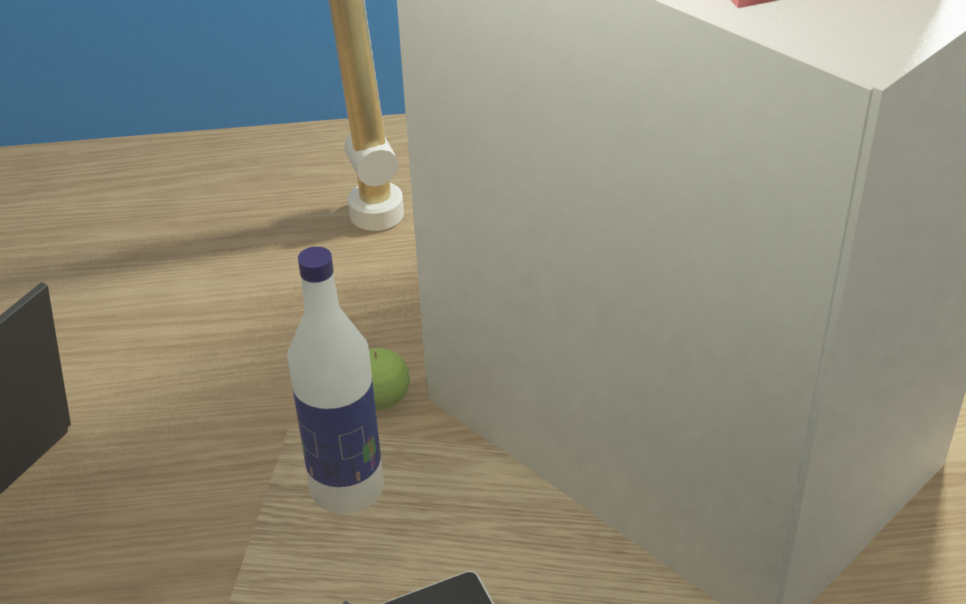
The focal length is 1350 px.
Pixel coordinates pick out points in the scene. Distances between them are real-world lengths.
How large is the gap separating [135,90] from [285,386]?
0.57 meters

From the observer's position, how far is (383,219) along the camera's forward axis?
5.538 feet

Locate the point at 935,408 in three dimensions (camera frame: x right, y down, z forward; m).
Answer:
(0.424, 0.100, 1.264)

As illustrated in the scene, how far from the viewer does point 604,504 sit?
4.328 feet

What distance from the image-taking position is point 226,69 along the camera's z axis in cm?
182.9

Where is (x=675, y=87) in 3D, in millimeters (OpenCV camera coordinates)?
(139, -154, 969)

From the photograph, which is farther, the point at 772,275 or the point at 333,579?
the point at 333,579

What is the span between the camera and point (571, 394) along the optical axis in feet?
4.15

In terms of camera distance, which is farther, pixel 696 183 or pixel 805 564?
pixel 805 564

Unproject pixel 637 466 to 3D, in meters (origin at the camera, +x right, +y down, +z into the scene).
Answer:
(0.143, 0.152, 1.245)

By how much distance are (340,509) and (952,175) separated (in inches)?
26.42

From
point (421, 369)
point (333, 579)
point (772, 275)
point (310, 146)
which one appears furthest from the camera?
point (310, 146)

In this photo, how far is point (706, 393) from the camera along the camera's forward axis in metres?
1.12

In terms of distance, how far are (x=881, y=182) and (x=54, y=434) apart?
0.92 m

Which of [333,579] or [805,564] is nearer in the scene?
[805,564]

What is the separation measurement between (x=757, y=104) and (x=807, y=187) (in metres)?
0.07

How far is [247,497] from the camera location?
1376 millimetres

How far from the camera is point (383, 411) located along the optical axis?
146.3cm

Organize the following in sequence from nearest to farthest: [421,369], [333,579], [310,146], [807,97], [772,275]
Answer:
[807,97] → [772,275] → [333,579] → [421,369] → [310,146]

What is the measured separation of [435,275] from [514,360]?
0.12m

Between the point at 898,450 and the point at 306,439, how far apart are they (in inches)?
21.84

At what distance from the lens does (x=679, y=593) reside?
4.161 feet

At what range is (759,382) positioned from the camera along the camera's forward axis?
106.2cm
